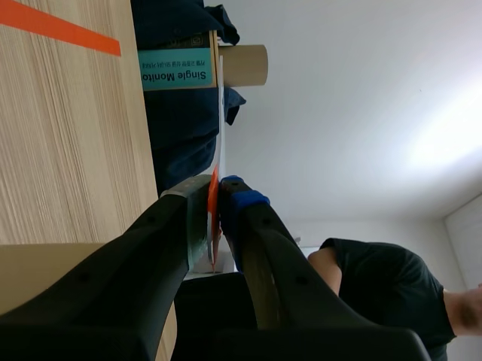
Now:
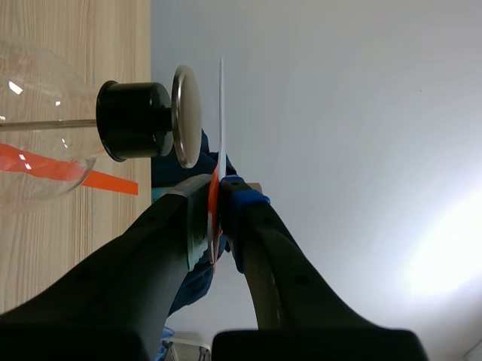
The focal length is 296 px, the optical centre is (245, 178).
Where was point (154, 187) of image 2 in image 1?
[141, 51]
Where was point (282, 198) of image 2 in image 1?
[286, 69]
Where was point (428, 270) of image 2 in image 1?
[428, 147]
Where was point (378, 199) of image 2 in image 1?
[392, 71]
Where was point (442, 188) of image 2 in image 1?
[467, 58]
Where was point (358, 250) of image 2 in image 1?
[362, 127]
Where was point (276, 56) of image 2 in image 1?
out of view
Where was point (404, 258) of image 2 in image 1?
[406, 135]
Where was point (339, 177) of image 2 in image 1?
[352, 43]
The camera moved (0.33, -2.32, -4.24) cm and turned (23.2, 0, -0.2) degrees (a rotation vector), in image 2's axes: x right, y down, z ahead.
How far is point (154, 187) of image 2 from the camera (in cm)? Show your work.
In image 1: (141, 51)
Lens distortion: small
Without the rotation = (141, 51) rotated by (-23.2, 0, 0.2) degrees = (150, 178)
Parallax in y = 178 - 187 = -9 px, too small to triangulate
Depth ≈ 58.5 cm
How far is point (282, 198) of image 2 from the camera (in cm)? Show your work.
In image 1: (286, 69)
Lens distortion: small
Without the rotation = (286, 69) rotated by (-23.2, 0, 0.2) degrees = (284, 194)
Parallax in y = 194 - 198 = -4 px, too small to triangulate
Depth ≈ 118.2 cm
